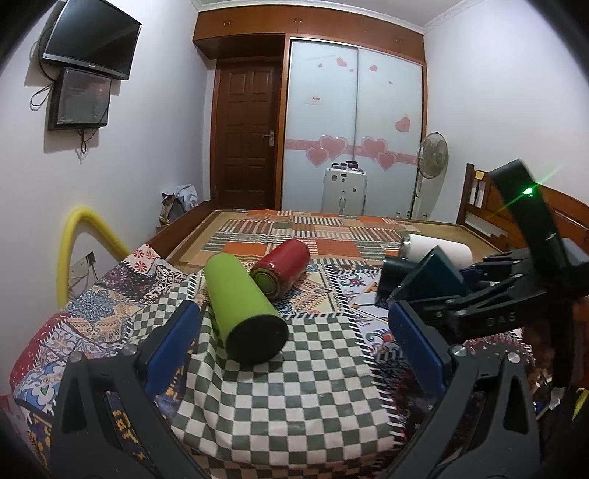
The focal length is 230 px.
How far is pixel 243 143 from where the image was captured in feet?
8.601

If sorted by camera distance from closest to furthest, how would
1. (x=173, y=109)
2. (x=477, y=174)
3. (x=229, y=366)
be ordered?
(x=229, y=366) < (x=477, y=174) < (x=173, y=109)

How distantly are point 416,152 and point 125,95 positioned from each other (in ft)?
8.817

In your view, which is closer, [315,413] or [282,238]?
[315,413]

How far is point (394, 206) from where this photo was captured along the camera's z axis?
2310 mm

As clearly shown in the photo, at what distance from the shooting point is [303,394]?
0.173 meters

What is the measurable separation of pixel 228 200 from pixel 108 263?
1984mm

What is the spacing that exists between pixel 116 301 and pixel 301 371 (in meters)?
0.412

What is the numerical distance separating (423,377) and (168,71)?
7.556ft

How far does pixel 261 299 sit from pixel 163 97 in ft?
6.742

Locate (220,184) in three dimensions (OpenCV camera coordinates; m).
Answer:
(-0.977, -0.701, 2.806)

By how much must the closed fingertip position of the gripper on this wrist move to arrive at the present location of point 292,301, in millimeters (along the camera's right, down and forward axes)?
(-4, 58, 191)

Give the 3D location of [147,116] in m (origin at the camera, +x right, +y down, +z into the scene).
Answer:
(-1.123, -0.916, 1.262)

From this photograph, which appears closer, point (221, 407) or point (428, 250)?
point (221, 407)

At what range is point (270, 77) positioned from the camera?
2305 millimetres

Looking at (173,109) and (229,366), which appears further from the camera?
(173,109)

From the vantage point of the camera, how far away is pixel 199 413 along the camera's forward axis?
0.137m

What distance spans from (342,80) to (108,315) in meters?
2.459

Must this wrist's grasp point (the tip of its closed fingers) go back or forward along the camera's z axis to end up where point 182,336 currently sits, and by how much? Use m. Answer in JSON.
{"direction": "back", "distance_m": 0.043}

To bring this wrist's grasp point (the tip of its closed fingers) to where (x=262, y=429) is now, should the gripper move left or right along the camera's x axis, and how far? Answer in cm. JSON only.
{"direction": "left", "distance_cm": 2.6}

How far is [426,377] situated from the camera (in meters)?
0.066

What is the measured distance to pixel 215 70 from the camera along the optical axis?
221.8 cm

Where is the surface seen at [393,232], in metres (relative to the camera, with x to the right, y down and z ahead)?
(0.567, -0.028, 1.219)

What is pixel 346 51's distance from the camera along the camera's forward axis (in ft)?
5.593

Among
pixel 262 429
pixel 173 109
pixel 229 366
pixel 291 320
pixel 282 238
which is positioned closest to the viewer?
pixel 262 429

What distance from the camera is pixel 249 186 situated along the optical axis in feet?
9.269

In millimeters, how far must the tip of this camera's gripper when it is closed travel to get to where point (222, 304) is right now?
121
